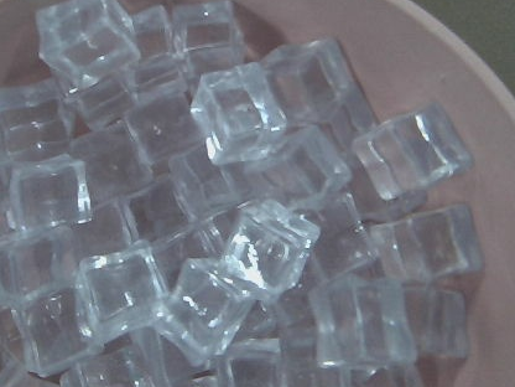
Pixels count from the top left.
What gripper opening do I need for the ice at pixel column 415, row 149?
About 2.8 centimetres.

